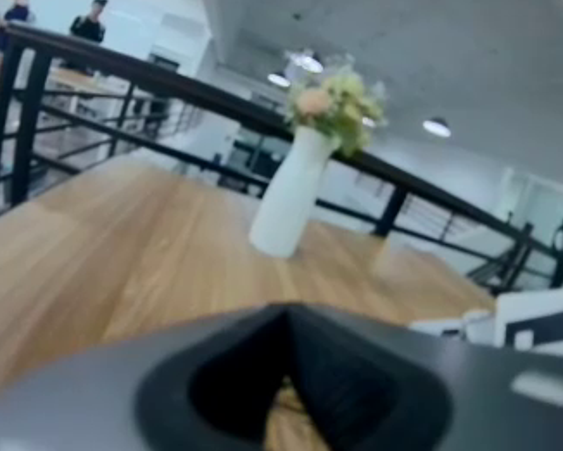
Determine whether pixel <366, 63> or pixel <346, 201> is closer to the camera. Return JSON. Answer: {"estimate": "pixel <366, 63>"}
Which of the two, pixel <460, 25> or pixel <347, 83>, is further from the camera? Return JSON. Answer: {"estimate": "pixel <460, 25>"}
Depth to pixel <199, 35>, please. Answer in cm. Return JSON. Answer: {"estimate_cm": 394}
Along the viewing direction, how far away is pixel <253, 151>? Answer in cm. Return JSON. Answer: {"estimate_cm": 725}
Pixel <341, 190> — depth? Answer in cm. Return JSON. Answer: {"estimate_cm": 769}
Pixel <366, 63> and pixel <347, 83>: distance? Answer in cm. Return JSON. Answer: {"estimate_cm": 581}
